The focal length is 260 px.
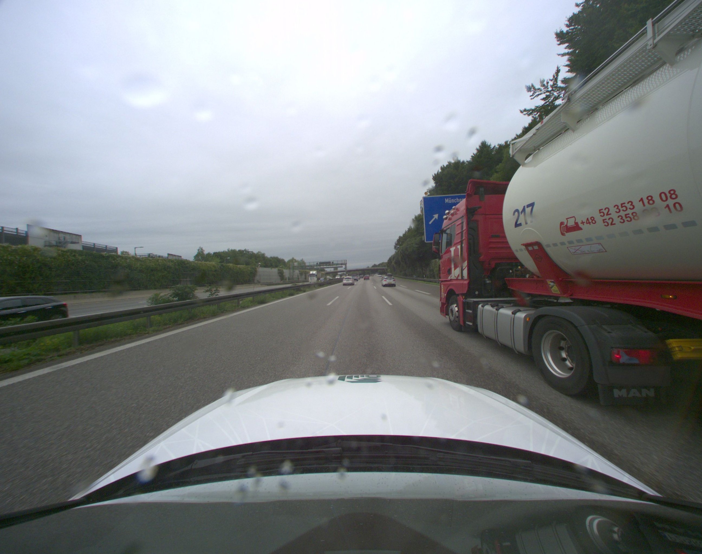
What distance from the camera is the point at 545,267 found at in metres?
4.48

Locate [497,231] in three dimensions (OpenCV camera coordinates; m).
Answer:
(3.08, -0.95, 5.71)

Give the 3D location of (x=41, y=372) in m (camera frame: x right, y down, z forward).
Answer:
(-5.24, 1.59, 4.38)

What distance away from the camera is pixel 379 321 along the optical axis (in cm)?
876

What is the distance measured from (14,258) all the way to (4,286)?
1.46 m

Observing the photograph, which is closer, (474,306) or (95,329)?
(474,306)

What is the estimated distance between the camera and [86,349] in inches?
230

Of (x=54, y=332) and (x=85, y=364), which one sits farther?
(x=54, y=332)

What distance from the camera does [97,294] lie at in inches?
989

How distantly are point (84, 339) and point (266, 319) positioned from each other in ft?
15.3

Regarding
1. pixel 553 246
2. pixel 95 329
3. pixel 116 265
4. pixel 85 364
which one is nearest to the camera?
pixel 553 246

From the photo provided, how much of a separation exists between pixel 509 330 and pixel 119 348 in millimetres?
8069

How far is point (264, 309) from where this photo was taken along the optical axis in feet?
41.3

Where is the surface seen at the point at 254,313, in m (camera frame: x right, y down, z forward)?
(-4.27, 1.61, 11.09)

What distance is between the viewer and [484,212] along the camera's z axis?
5464mm

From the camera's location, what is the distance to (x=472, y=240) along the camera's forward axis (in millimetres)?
5997

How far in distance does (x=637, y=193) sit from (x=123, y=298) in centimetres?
3676

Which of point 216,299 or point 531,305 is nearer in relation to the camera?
point 531,305

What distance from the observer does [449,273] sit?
7719 mm

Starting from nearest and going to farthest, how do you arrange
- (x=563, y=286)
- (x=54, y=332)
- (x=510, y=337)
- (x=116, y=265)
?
(x=563, y=286) → (x=510, y=337) → (x=54, y=332) → (x=116, y=265)

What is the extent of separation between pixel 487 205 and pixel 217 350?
21.2ft

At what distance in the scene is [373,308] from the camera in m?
12.4

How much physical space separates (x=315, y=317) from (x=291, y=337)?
3.38 meters
